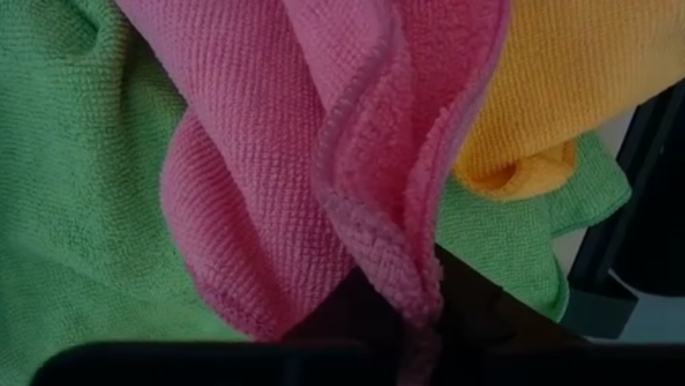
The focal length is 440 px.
Query: How far from the camera would you say the surface at (542, 239) is (inches)? Use a full sentence.
Result: The range from the camera to the surface at (542, 239) is 6.8 inches.
Query: I'd like to know which is nearer the camera: the surface at (231, 142) or the surface at (161, 253). Use a full sentence.
Result: Comparing the surface at (231, 142) and the surface at (161, 253), the smaller distance from the camera belongs to the surface at (231, 142).
Query: Checking: how far is the surface at (565, 199) from my camera right now (inches)? Use a full sentence.
Result: The range from the camera to the surface at (565, 199) is 7.5 inches.
Query: Depth of the surface at (402, 226) from the viewer (inches)? Use a full sentence.
Result: From the lens, the surface at (402, 226) is about 3.4 inches away.
Query: What is the Euclidean distance between the surface at (542, 239) and the surface at (117, 92) (inches)? Use a full sentence.
Result: The surface at (542, 239) and the surface at (117, 92) are 6.4 inches apart.
